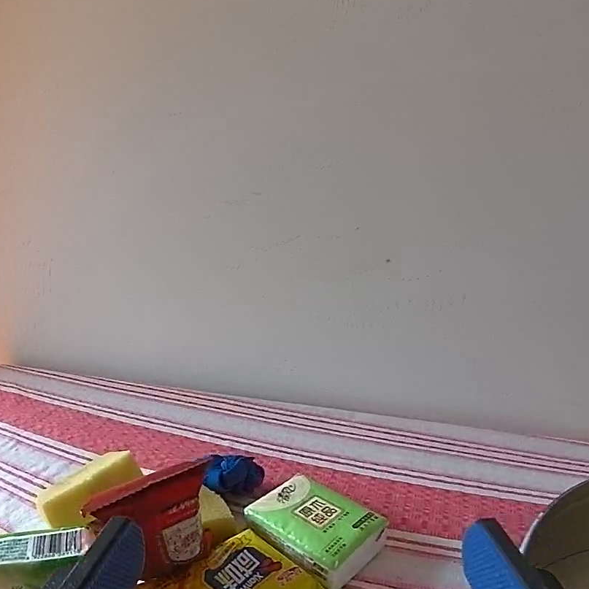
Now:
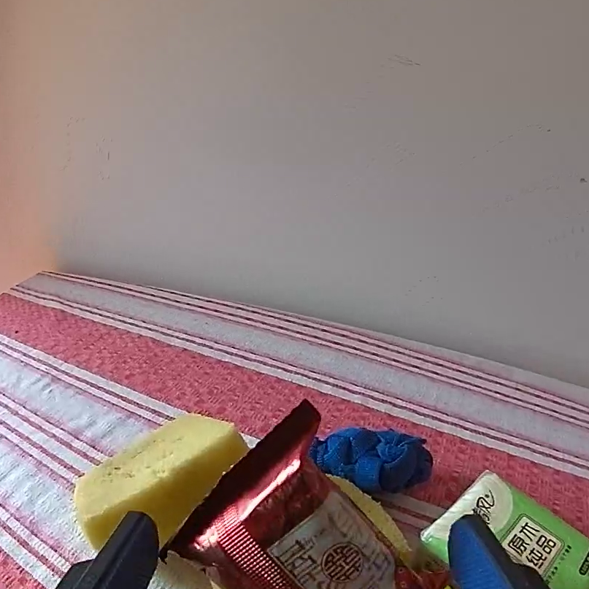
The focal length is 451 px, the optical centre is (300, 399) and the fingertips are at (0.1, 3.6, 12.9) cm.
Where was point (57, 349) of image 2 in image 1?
[18, 422]
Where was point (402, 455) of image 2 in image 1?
[234, 466]
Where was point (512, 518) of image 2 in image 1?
[306, 497]
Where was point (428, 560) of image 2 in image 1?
[250, 526]
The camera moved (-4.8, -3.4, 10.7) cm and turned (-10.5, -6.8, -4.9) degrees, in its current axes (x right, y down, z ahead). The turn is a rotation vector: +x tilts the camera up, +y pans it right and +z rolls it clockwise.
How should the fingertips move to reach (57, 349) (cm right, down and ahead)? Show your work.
In image 1: (18, 422)
Lens distortion: too large to triangulate
Depth by eye ≈ 28.1 cm
Right of the camera ≈ -17.0 cm
Down from the camera ≈ -3.4 cm
Offset = (right, down, depth) − fingertips = (-17.0, -3.4, 28.1) − (0.1, 3.6, 12.9) = (-17.1, -7.0, 15.2) cm
Between the fingers? no
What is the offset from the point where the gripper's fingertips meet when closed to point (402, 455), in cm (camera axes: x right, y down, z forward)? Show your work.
In image 1: (234, 466)
Lens distortion: small
Without the rotation = (234, 466) rotated by (10.5, 6.8, 4.9) degrees = (287, 379)
Disparity in x = 287 − 402 = -115 px
Pixels from centre = 287 − 300 = -13 px
Depth = (focal length × move right − pixels from centre × move ahead) ÷ disparity = (451 × (-4.8) − (-13) × 10.7) ÷ (-115) = (-2164.8 − (-139.1)) ÷ (-115) = -2025.7 ÷ (-115) = 17.6 cm
Right of the camera ≈ 4.1 cm
Down from the camera ≈ 2.3 cm
Offset = (right, down, depth) − fingertips = (4.1, 2.3, 17.6) − (0.1, 3.6, 12.9) = (4.0, -1.3, 4.7) cm
Between the fingers? no
